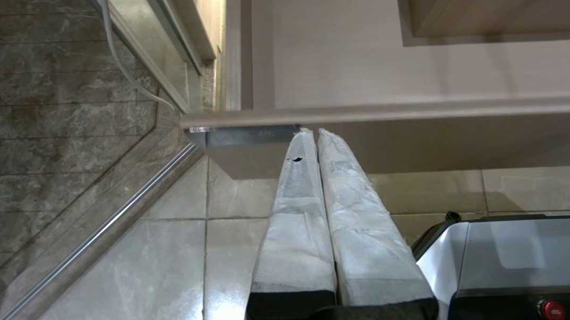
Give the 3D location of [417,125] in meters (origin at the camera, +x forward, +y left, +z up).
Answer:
(0.287, -0.110, 0.029)

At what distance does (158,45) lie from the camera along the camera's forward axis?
1.692 ft

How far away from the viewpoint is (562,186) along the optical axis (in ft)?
2.370

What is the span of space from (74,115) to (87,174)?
0.136 meters

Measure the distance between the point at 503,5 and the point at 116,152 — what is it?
0.709 meters

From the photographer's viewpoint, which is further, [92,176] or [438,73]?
[92,176]

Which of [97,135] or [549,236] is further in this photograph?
[97,135]

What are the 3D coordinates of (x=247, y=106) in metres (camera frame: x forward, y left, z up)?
(0.434, 0.048, 0.068)

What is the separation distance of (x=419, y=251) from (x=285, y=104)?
276 mm

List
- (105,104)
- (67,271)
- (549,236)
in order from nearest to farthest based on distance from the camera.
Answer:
(549,236) < (67,271) < (105,104)

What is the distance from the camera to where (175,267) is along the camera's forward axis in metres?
0.673

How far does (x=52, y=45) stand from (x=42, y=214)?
383mm

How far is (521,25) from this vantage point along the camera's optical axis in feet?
1.590

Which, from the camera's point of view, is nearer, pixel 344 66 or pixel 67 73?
pixel 344 66

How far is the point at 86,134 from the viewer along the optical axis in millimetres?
719

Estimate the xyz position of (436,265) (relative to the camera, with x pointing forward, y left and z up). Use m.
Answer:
(0.459, -0.202, -0.141)

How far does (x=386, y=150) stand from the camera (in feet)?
1.142

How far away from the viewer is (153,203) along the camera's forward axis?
70.0cm

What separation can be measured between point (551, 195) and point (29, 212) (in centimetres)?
106.5

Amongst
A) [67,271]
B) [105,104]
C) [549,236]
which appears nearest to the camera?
[549,236]

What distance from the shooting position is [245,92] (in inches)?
16.41

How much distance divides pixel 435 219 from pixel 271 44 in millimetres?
478

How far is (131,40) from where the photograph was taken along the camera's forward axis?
0.398 metres
